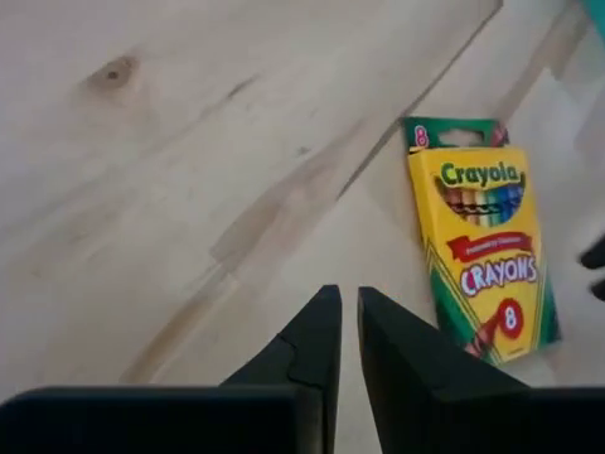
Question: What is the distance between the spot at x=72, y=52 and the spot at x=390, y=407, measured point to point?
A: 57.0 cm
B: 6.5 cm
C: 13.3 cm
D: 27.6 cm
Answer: C

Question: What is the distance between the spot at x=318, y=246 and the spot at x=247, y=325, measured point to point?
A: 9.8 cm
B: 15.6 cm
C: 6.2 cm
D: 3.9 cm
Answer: D

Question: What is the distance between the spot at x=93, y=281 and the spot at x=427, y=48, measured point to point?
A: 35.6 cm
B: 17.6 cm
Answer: B

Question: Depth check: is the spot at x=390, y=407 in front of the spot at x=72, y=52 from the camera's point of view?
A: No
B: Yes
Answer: B

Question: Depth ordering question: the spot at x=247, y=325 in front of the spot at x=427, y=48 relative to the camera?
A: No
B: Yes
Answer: B

